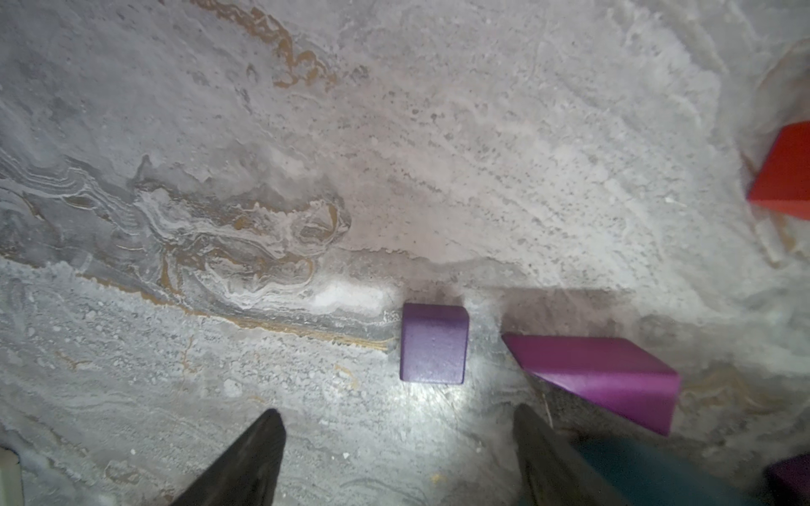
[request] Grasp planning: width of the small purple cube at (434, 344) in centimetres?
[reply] 2.9 cm
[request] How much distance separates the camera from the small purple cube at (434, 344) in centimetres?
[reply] 12.2 cm
